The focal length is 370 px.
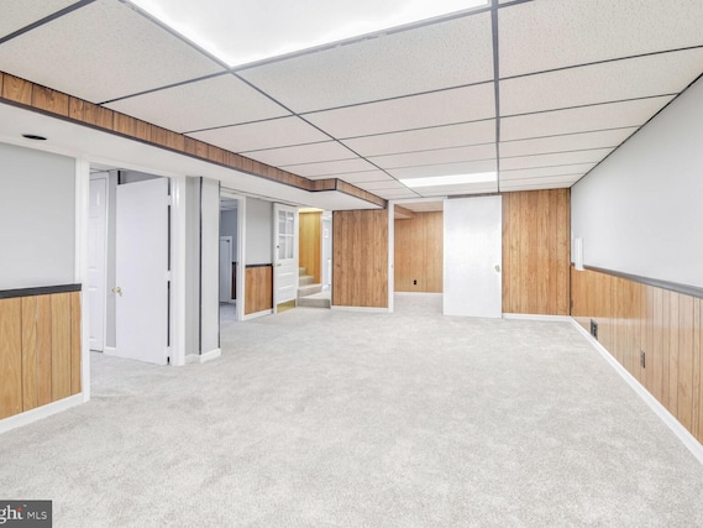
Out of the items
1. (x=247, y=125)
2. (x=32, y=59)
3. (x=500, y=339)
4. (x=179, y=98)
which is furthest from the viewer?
(x=500, y=339)

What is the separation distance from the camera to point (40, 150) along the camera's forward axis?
283 centimetres

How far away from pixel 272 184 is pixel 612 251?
154 inches

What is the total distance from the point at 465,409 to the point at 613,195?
2.76m

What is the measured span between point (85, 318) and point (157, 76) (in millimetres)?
2178

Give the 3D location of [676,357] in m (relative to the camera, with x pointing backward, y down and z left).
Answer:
(-2.40, 0.63, -2.17)

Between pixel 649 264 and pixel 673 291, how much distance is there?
1.80 ft

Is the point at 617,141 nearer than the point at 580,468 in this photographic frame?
No

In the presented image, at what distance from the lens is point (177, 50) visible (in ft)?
5.86

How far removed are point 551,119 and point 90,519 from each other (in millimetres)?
3627

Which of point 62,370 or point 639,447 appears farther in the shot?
point 62,370

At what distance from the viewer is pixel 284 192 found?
523 centimetres

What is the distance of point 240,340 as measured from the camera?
16.7 feet

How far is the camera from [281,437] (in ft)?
7.88

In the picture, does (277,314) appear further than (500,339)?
Yes

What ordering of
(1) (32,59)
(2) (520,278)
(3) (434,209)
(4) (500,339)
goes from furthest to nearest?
1. (3) (434,209)
2. (2) (520,278)
3. (4) (500,339)
4. (1) (32,59)

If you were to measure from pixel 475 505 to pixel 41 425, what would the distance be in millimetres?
2919

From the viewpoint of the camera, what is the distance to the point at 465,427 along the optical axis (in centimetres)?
250

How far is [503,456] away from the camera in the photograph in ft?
6.99

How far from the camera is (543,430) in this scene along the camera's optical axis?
2417mm

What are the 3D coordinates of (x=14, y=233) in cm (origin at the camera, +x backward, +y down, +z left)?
(-271, -22, 241)

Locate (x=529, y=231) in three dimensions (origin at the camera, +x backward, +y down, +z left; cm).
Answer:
(-632, -56, -309)

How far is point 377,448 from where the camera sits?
7.38ft
